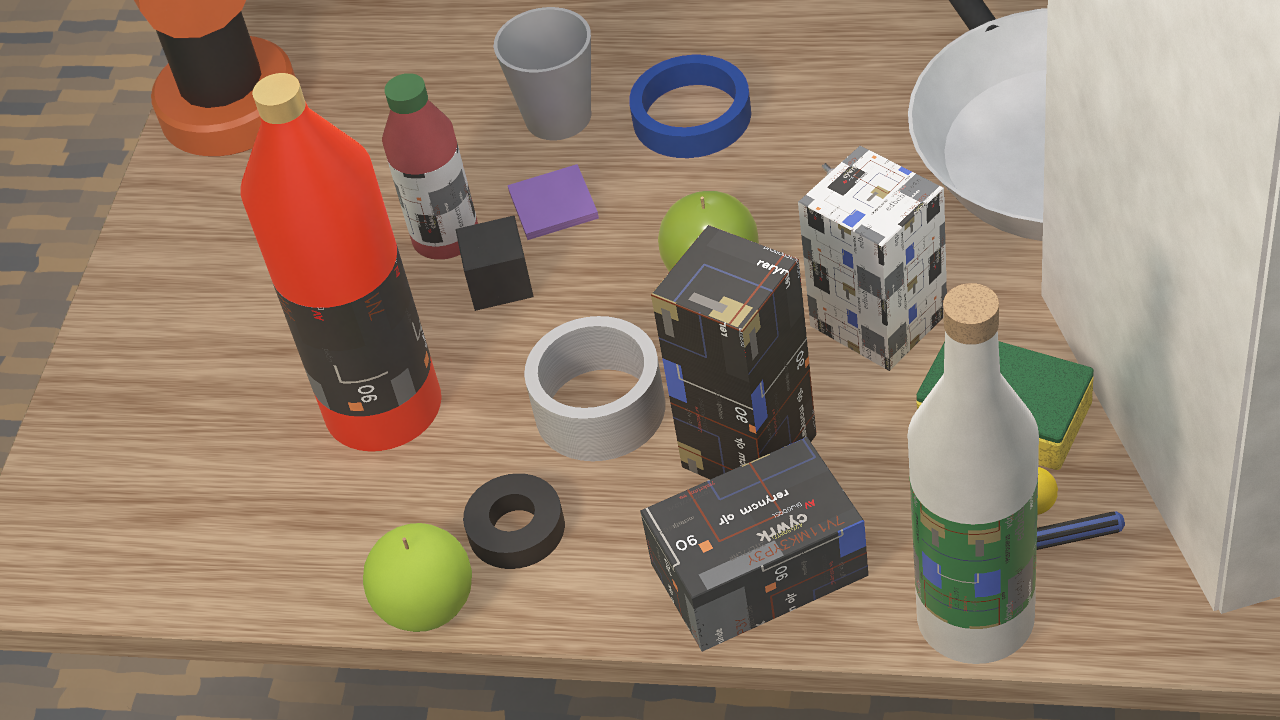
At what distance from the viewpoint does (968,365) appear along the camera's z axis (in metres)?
1.19

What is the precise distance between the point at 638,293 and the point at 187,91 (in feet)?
1.42

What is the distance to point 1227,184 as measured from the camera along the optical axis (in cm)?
114.5

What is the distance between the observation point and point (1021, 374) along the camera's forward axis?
58.07 inches

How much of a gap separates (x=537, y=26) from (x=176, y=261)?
0.34m

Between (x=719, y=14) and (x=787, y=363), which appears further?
(x=719, y=14)

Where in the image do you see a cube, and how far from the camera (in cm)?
[494, 263], 159.6 cm

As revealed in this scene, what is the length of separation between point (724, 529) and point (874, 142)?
436mm

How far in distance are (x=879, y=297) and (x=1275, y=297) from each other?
1.238 feet

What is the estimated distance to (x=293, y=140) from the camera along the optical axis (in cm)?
135.7

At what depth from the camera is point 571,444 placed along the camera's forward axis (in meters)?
1.51

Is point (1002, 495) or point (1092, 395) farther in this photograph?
point (1092, 395)

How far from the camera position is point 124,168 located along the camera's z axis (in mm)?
3153

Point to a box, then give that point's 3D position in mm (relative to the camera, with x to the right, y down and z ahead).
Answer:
(734, 352), at (60, -5, 1362)

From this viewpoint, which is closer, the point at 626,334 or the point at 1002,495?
the point at 1002,495

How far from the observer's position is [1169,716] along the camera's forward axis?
2345 millimetres

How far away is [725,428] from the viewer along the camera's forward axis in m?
1.43

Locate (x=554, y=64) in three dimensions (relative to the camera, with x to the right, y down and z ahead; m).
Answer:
(-0.070, -0.242, 1.755)

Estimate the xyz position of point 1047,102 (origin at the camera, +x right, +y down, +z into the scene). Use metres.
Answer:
(0.270, -0.171, 1.422)
